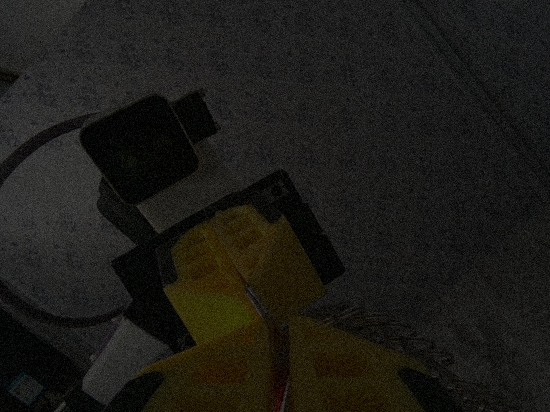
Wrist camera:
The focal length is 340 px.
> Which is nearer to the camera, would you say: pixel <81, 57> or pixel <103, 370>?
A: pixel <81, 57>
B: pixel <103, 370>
B
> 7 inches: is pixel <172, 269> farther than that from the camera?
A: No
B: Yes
A
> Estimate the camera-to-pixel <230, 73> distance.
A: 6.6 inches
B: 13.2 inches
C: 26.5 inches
C
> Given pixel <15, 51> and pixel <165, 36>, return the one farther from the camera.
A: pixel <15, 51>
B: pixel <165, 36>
A
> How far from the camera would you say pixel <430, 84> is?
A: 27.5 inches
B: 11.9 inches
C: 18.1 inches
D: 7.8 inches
A
